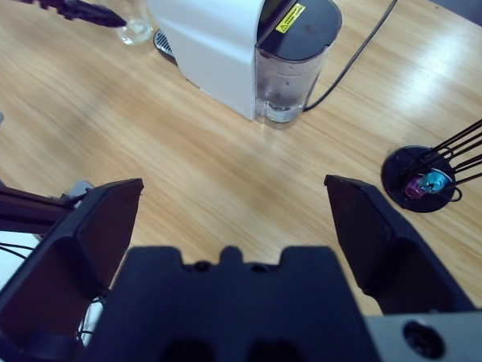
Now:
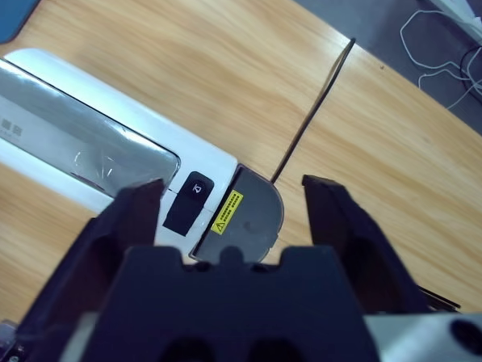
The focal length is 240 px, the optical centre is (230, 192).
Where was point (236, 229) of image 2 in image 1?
[297, 29]
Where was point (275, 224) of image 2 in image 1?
[333, 28]
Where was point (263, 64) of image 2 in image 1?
hidden
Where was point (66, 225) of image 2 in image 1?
[152, 110]
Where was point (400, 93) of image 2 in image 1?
[456, 26]
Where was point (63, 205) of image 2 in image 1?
[153, 96]
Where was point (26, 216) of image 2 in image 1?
[124, 102]
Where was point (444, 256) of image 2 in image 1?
out of view
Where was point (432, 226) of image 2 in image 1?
out of view
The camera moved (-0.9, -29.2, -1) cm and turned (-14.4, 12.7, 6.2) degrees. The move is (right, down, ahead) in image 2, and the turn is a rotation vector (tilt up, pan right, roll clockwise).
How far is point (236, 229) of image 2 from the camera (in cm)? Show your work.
In image 1: (297, 29)
Lens distortion: small
Corrected for the turn = (297, 29) rotated by (14.4, -12.7, -6.2) degrees = (226, -77)
Shift in y = -77 - 229 = -306 px
Pixels from centre = -77 - 192 = -269 px
Depth = (focal length * move down - pixels from centre * move ahead) / shift = (240 * (-29.2) - (-269) * (-1)) / (-306) = (-7008 - 269) / (-306) = -7277 / (-306) = 23.8 cm
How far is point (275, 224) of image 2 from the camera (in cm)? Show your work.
In image 1: (333, 28)
Lens distortion: small
Corrected for the turn = (333, 28) rotated by (14.4, -12.7, -6.2) degrees = (267, -74)
Shift in y = -74 - 224 = -298 px
Pixels from centre = -74 - 192 = -266 px
Depth = (focal length * move down - pixels from centre * move ahead) / shift = (240 * (-29.2) - (-266) * (-1)) / (-298) = (-7008 - 266) / (-298) = -7274 / (-298) = 24.4 cm
